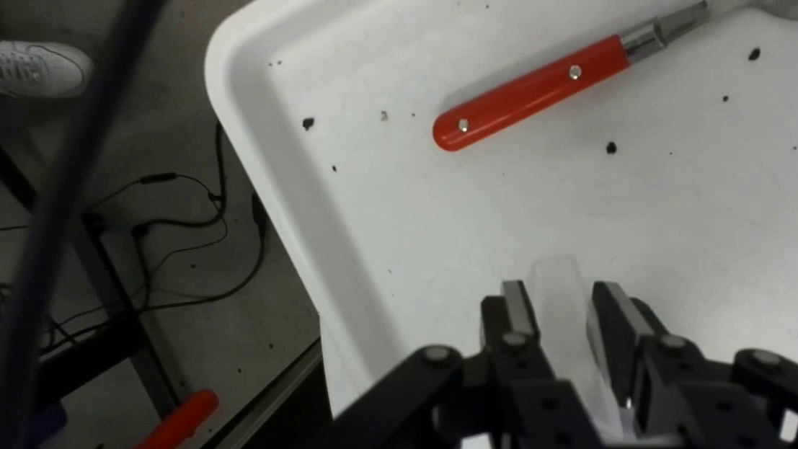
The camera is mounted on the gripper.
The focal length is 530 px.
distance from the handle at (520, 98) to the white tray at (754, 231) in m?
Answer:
approx. 0.115 meters
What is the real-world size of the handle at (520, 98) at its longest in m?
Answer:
approx. 0.086 meters
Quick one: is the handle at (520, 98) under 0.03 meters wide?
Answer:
yes
